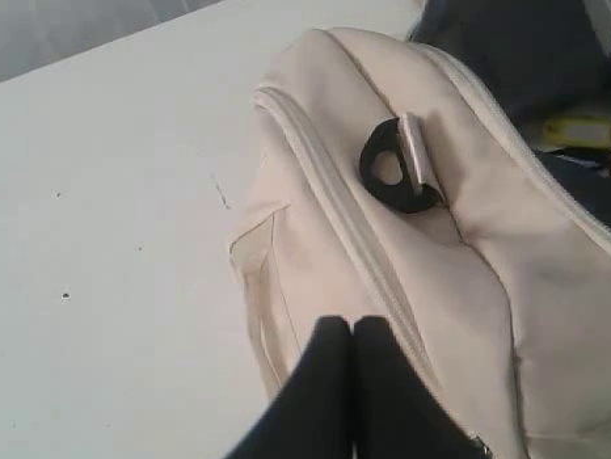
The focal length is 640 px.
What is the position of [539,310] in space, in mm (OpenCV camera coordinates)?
(72, 25, 198)

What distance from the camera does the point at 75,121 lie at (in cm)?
59.1

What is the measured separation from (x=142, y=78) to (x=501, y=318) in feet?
1.640

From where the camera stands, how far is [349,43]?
309 millimetres

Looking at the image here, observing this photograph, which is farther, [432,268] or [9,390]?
[9,390]

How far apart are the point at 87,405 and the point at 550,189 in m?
0.326

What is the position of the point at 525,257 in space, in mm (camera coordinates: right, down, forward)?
(72, 9, 210)

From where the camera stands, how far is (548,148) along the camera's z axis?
0.384m

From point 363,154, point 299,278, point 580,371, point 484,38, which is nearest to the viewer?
point 580,371

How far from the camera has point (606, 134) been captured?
1.210 ft

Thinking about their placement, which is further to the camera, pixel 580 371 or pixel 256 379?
pixel 256 379

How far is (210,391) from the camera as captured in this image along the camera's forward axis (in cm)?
41.5

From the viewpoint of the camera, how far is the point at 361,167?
258 millimetres

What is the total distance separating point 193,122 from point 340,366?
1.634 ft

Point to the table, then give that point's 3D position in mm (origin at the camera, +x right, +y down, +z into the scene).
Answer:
[81, 234], at (-171, 3, 510)

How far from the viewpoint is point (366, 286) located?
0.226 m

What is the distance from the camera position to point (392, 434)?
7.9cm

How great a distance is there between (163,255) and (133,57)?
25.2 cm

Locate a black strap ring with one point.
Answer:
(394, 168)
